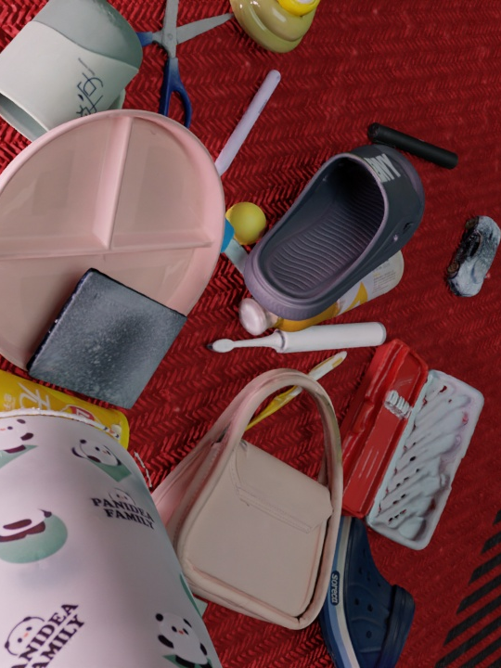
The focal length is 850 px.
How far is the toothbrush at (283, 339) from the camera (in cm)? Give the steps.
Edges: (208, 345), (386, 333)
Physical size parallel to the image plane ≈ 18.3 cm
Size in the image = √((386 - 208)² + (345 - 333)²) = 178 px
Distance = focal length × physical size / size in the image = 850 × 18.3 / 178 = 87.4 cm
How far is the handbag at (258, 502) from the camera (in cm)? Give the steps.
Edges: (277, 368), (277, 625)
Physical size parallel to the image plane ≈ 24.6 cm
Size in the image = 625 - 368 = 257 px
Distance = focal length × physical size / size in the image = 850 × 24.6 / 257 = 81.4 cm
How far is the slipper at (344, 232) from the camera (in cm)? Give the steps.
Edges: (261, 307), (408, 159)
Physical size parallel to the image plane ≈ 19.9 cm
Size in the image = √((408 - 261)² + (307 - 159)²) = 209 px
Distance = focal length × physical size / size in the image = 850 × 19.9 / 209 = 80.9 cm
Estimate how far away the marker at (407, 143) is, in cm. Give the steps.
Edges: (367, 128), (457, 164)
Physical size parallel to the image plane ≈ 10.9 cm
Size in the image = √((457 - 367)² + (164 - 128)²) = 97 px
Distance = focal length × physical size / size in the image = 850 × 10.9 / 97 = 95.5 cm
